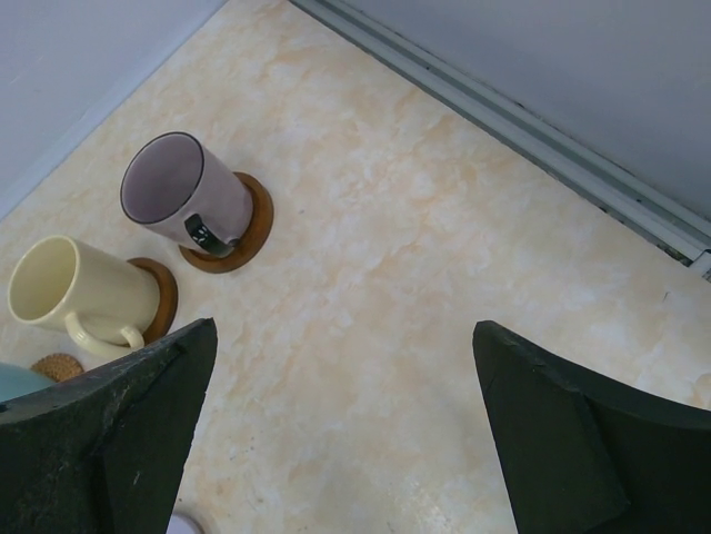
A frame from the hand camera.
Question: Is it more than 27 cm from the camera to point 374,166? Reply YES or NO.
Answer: YES

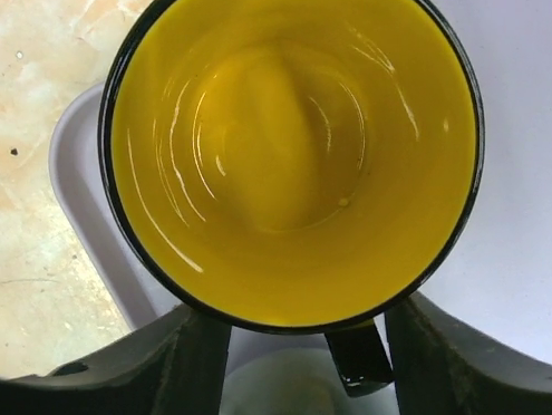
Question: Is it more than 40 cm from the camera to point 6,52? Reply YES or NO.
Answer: NO

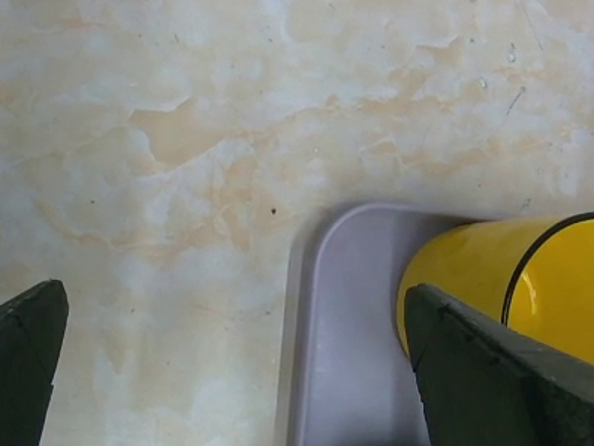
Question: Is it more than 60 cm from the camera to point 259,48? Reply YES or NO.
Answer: NO

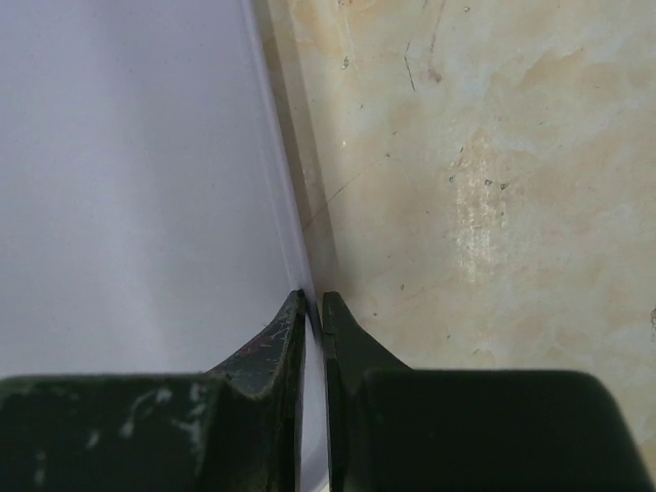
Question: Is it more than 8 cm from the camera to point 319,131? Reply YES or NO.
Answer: YES

